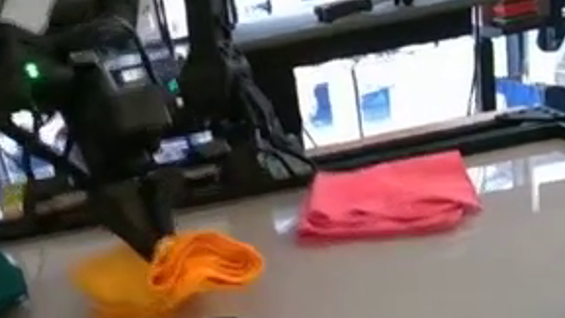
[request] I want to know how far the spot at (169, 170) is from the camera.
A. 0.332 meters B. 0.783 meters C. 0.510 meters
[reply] C
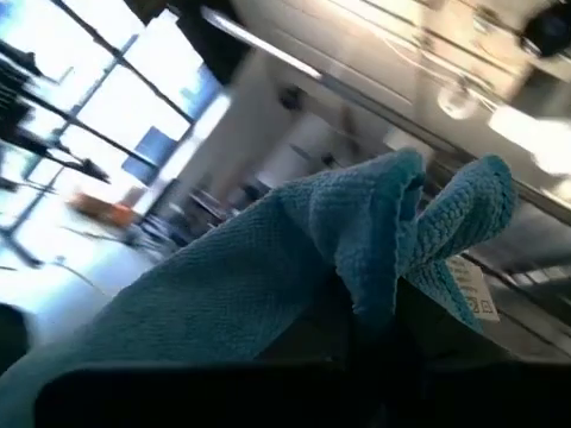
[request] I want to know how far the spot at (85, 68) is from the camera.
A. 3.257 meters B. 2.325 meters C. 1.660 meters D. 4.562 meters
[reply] A
